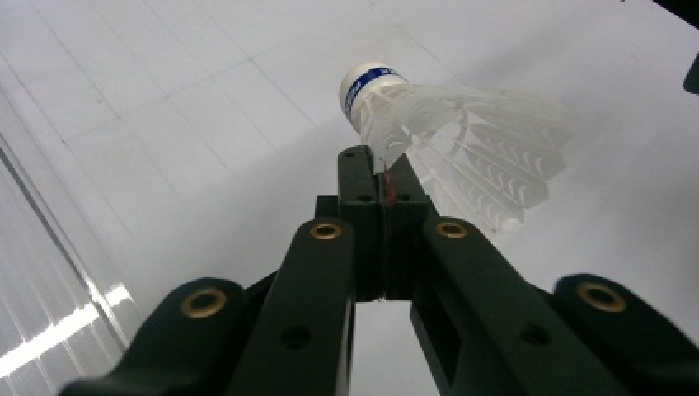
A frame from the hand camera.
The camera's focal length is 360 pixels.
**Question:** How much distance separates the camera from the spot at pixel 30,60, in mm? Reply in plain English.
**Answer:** The z-distance from the camera to the spot at pixel 30,60 is 211 mm.

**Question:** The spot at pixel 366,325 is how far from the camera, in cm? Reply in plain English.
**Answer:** From where the picture was taken, the spot at pixel 366,325 is about 17.8 cm away.

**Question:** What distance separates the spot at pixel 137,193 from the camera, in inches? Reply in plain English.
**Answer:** The depth of the spot at pixel 137,193 is 7.3 in.

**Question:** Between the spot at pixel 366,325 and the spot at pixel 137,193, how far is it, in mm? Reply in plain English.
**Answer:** The vector from the spot at pixel 137,193 to the spot at pixel 366,325 has a length of 137 mm.

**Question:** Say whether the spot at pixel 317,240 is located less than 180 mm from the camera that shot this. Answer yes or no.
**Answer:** yes

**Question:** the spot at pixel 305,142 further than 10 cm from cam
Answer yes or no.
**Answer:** yes

